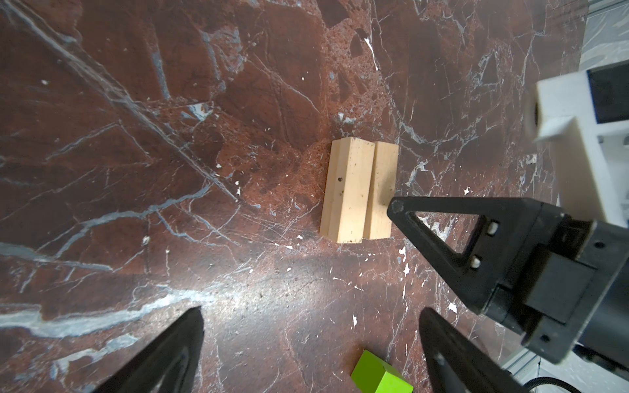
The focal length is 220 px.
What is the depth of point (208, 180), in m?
0.14
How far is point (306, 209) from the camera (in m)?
0.18
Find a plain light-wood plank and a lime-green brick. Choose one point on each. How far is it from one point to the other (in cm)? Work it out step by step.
Plain light-wood plank: pixel (385, 156), depth ≈ 18.1 cm
Lime-green brick: pixel (376, 377), depth ≈ 21.3 cm
Offset in the image plane ≈ 19.4 cm
Depth offset = 21.3 − 18.1 = 3.2 cm
Straight-line distance = √(offset in the image plane² + depth offset²) = √(19.4² + 3.2²) = 19.7 cm
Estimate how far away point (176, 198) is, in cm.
13.7
